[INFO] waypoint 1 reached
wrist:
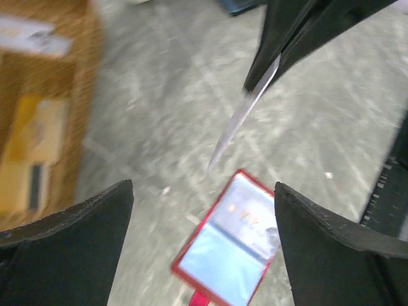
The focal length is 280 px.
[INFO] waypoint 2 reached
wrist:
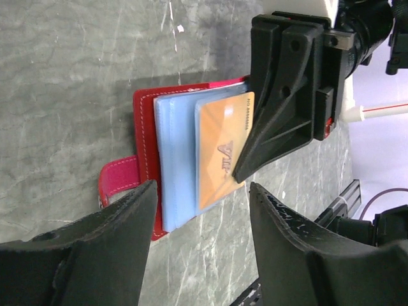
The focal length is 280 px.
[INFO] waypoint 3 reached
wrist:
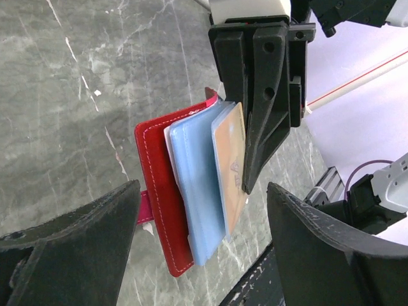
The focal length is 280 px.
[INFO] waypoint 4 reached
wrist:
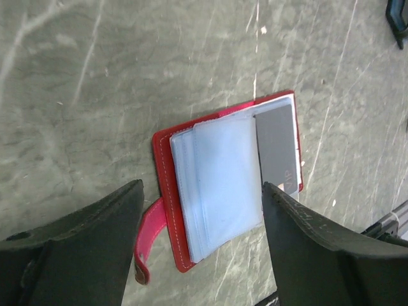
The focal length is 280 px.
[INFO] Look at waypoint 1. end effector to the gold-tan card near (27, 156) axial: 11.8 cm
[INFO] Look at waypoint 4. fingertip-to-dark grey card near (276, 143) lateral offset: right by 6.1 cm
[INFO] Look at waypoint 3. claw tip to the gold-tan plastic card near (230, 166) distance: 4.4 cm
